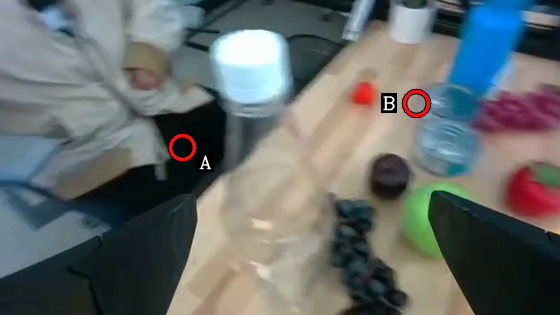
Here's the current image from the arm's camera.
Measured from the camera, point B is 0.534 metres away.
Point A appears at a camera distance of 0.782 metres.
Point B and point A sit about 0.530 metres from each other.
